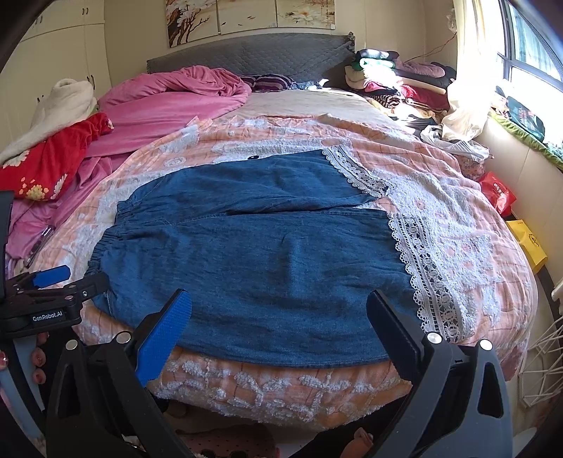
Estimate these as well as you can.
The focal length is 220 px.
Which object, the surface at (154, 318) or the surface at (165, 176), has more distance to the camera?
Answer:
The surface at (165, 176) is deeper.
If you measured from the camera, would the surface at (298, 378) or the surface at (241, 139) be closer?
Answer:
Pretty sure it's the surface at (298, 378).
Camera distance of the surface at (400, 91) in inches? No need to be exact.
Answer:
Roughly 49 in from the viewpoint.
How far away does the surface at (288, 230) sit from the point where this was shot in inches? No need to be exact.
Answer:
11 in or so.
